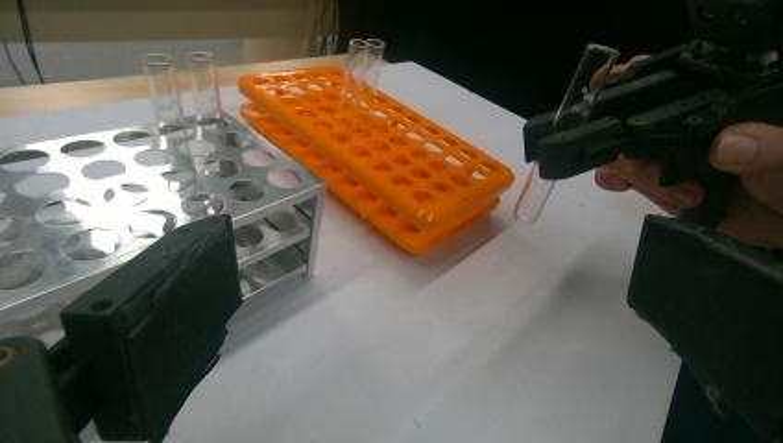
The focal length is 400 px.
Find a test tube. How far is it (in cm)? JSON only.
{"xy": [159, 65], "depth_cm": 20.2}
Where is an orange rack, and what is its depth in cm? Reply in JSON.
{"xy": [416, 179], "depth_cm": 29.6}
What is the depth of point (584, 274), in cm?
33.3
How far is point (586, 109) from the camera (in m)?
0.198
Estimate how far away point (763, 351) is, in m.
0.064
